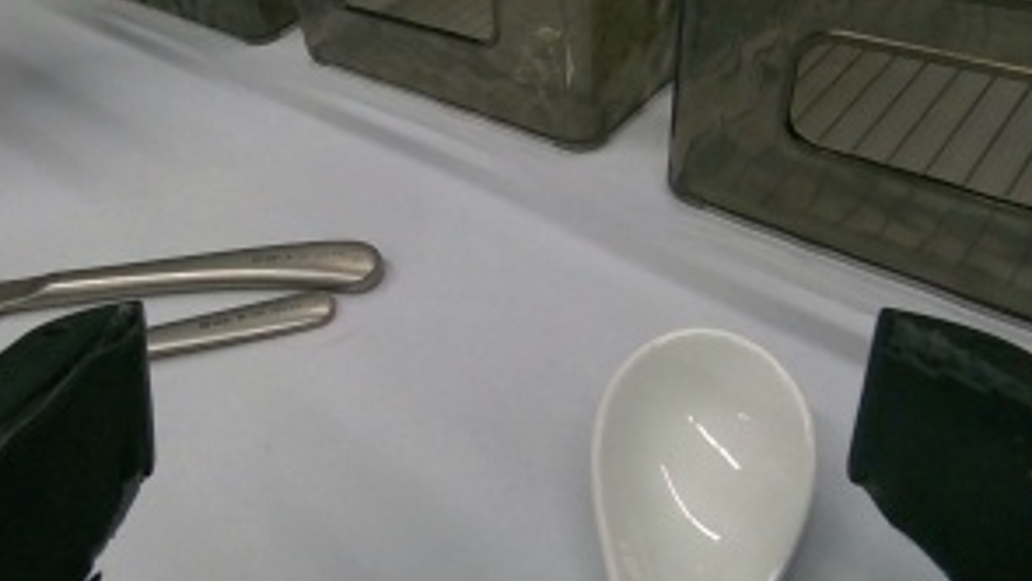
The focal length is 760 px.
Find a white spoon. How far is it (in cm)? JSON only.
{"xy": [704, 439], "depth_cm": 15.4}
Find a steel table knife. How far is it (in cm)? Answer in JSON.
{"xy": [316, 264], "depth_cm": 22.6}
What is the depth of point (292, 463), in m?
0.18
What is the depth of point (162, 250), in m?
0.25
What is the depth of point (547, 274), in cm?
21.5
